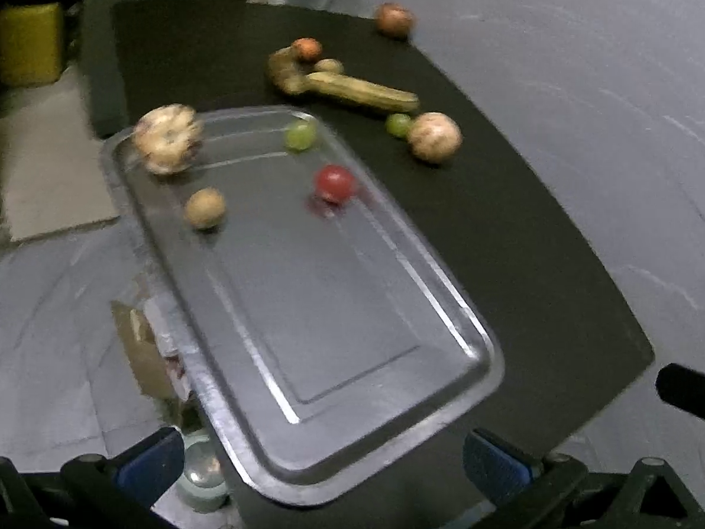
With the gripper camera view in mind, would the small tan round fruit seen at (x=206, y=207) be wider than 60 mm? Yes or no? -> no
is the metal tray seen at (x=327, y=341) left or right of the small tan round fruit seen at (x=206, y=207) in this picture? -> right
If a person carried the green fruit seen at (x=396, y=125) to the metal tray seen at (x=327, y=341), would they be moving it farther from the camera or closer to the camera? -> closer
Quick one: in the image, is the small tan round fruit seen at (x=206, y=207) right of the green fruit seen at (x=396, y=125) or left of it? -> left
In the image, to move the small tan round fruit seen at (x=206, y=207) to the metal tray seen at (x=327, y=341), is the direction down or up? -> down
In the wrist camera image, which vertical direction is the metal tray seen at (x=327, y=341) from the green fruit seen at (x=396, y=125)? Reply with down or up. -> down
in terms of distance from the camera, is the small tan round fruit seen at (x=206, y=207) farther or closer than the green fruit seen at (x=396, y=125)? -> closer
